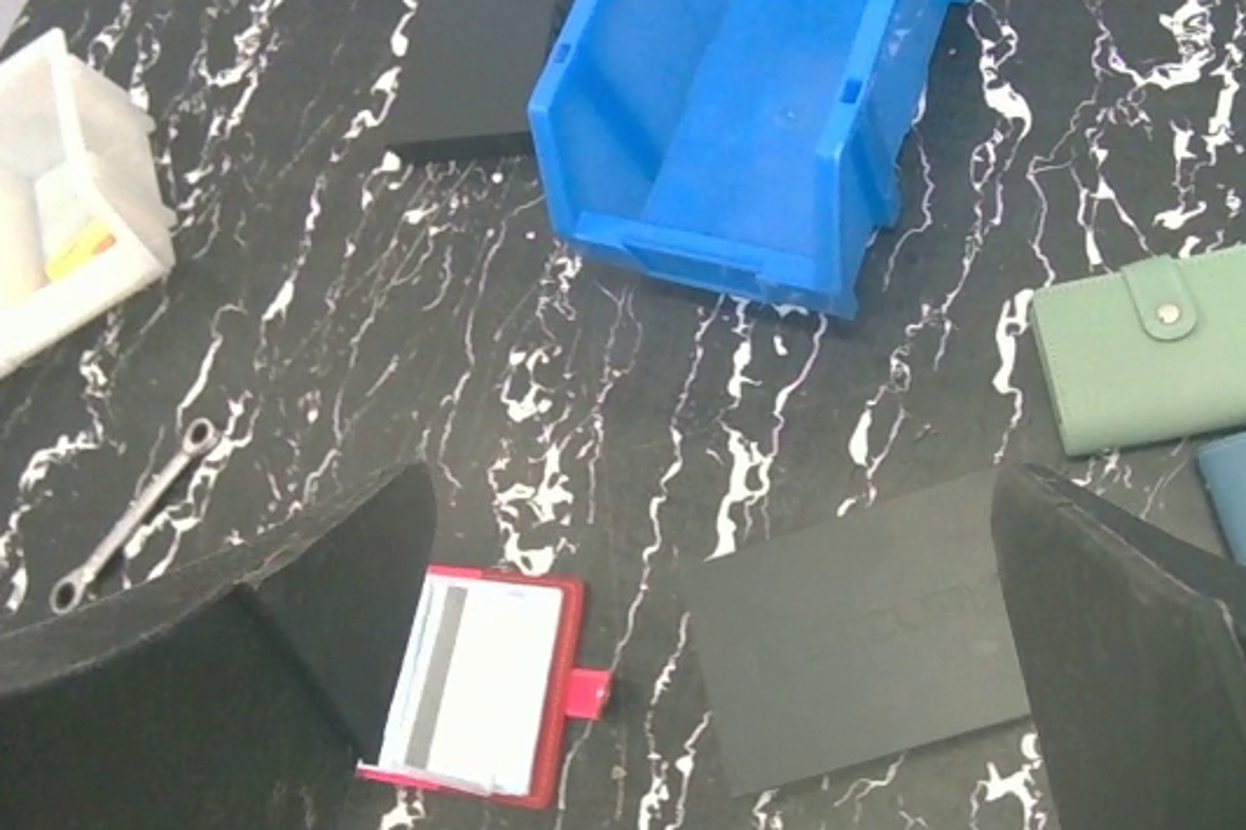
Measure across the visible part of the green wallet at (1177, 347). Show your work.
Real span ≈ 7.7 cm
Edges: (1160, 259), (1195, 433)
Apparent span = √((1195 − 1160)² + (433 − 259)²) = 177 px
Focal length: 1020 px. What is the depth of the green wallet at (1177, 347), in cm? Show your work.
Depth = focal length × real span / apparent span = 1020 × 7.7 / 177 = 44.4 cm
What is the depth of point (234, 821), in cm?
8.9
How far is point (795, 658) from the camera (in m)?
0.43
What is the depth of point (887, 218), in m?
0.50
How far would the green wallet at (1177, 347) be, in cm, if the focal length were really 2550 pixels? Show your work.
Depth = focal length × real span / apparent span = 2550 × 7.7 / 177 = 110.9 cm
